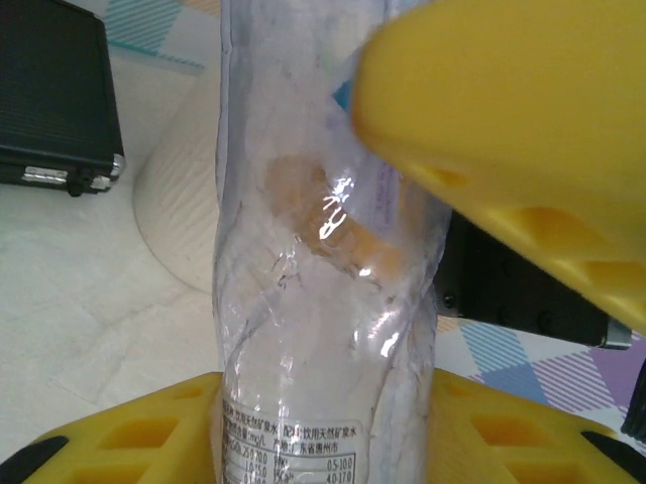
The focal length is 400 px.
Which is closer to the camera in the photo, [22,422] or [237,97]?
[237,97]

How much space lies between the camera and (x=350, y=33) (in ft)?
0.21

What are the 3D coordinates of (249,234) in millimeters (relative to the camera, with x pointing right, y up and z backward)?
(-11, 1, -64)

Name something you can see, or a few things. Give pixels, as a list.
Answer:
- clear plastic bottle (323, 262)

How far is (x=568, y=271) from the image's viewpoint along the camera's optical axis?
50 millimetres

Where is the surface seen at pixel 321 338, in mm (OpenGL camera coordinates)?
(1, -16, -66)

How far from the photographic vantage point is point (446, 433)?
73 mm

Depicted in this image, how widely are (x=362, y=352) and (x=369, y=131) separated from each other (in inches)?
1.49

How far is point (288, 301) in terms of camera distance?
65 millimetres

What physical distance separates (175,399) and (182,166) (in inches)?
12.56

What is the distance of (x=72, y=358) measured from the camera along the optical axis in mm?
349

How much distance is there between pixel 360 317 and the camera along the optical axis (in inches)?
2.67

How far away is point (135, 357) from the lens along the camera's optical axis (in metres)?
0.39

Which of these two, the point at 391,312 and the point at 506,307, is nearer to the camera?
the point at 391,312

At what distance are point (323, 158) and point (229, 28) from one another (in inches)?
1.07

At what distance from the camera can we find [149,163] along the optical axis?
42.3cm

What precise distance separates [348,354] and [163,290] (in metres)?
0.41

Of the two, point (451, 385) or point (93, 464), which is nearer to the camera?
point (93, 464)
